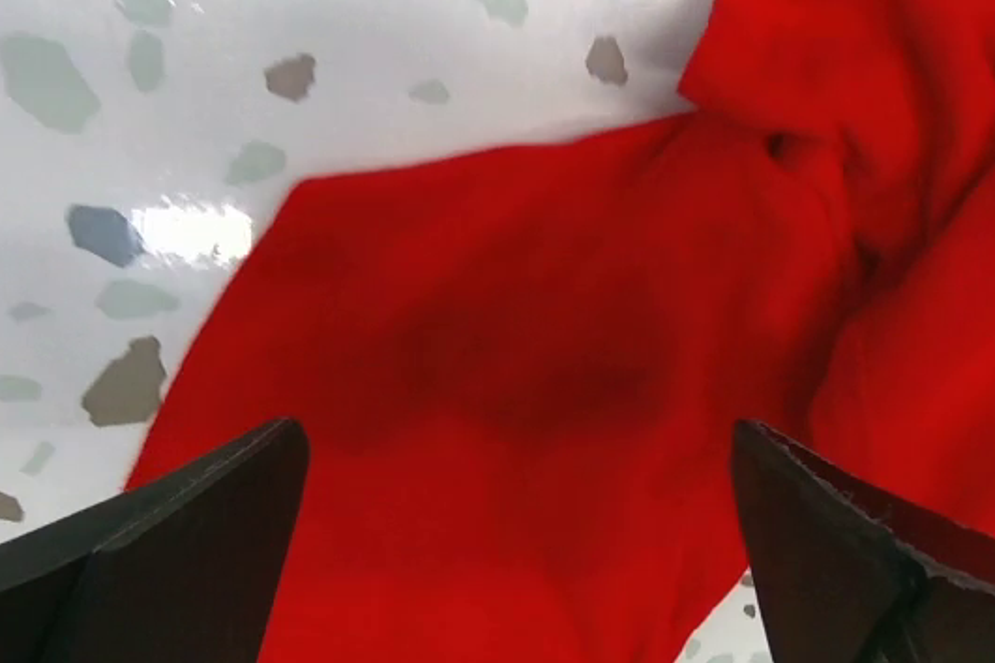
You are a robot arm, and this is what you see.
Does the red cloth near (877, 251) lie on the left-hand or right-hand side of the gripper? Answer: Right.
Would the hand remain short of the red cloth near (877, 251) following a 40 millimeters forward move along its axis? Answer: Yes.
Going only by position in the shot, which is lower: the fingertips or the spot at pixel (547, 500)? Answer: The spot at pixel (547, 500).
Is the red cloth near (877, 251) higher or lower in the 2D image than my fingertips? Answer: Higher.
